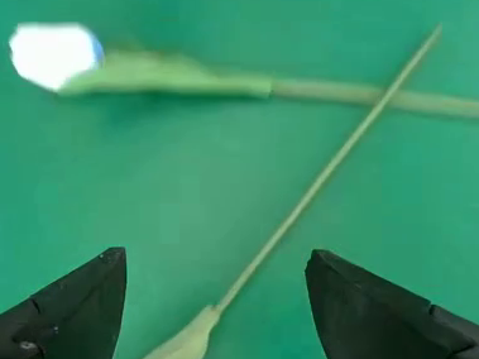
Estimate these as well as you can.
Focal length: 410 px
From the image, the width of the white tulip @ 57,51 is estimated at 49 millimeters.
